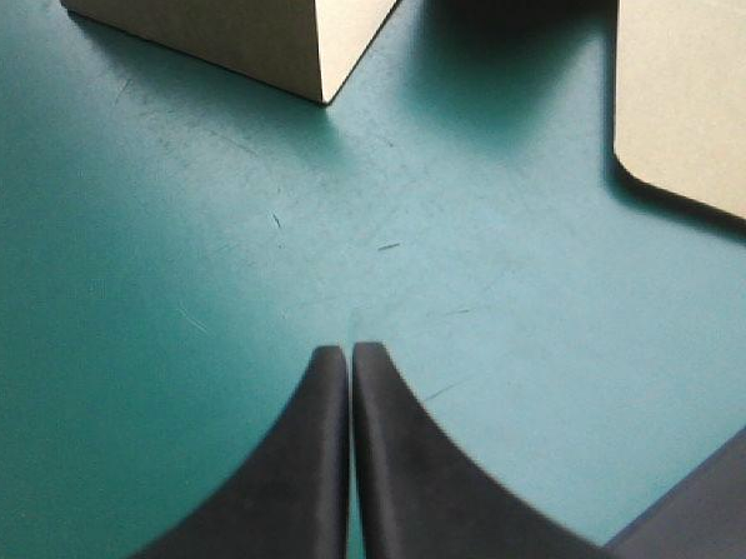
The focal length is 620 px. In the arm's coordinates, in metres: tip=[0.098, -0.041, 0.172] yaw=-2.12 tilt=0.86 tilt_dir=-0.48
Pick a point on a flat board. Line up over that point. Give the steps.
Flat board: at (684, 84)
Spot straight below the gripper: (375, 467)
Gap right in the picture ≈ 0.143 m
Gap up in the picture ≈ 0.152 m
Picture right, in the arm's axes = (cos(yaw), sin(yaw)) = (cos(-2.12), sin(-2.12)) = (-0.522, -0.853)
Picture up, in the arm's axes = (-sin(yaw), cos(yaw)) = (0.853, -0.522)
Move = gap right × picture right + gap up × picture up = 0.143 × (-0.522, -0.853) + 0.152 × (0.853, -0.522) = (0.055, -0.201) m
New position = tip + move = (0.098, -0.041) + (0.055, -0.201) = (0.153, -0.242) m
Length of the move = √(0.055² + (-0.201)²) = 0.208 m
Already lined up (within 0.02 m)? 0.208 ≥ 0.02, so no
